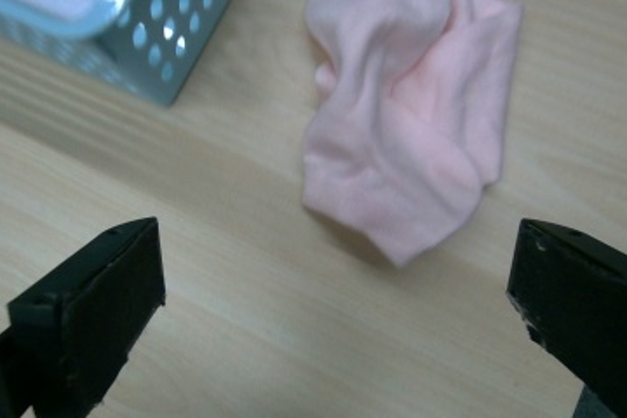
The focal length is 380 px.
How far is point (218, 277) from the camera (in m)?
0.196
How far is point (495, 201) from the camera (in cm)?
19.1
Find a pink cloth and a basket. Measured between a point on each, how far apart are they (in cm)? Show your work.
Pink cloth: pixel (404, 134), depth ≈ 20.0 cm
Basket: pixel (133, 42), depth ≈ 15.7 cm
Difference in the image plane ≈ 12.9 cm
Depth difference = 20.0 - 15.7 = 4.3 cm
Distance = √(difference in the image plane² + depth difference²) = √(12.9² + 4.3²) = 13.6 cm
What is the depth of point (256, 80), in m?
0.211
